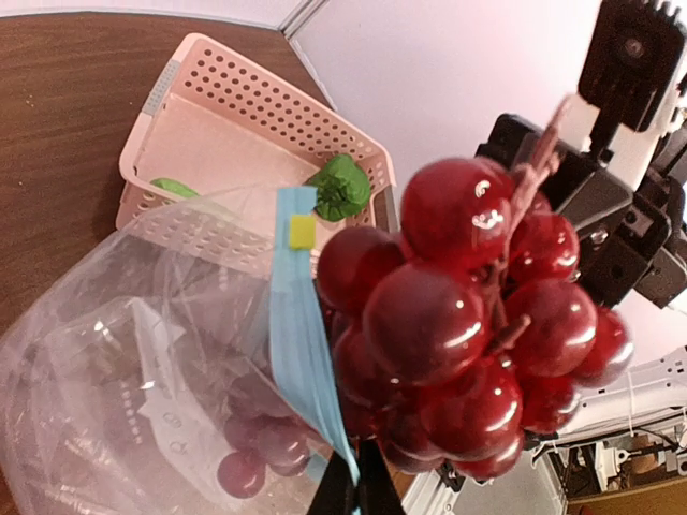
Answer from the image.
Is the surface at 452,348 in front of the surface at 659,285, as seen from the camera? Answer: Yes
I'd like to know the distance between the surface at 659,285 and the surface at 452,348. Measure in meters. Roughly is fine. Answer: 0.23m
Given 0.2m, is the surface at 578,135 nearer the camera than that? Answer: Yes
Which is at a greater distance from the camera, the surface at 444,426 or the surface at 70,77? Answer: The surface at 70,77
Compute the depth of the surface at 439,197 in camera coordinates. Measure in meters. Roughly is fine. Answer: 0.08m
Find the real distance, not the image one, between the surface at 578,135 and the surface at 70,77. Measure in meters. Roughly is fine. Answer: 0.43m
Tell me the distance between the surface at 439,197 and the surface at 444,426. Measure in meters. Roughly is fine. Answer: 0.05m
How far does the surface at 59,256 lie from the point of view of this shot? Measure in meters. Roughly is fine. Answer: 0.21m
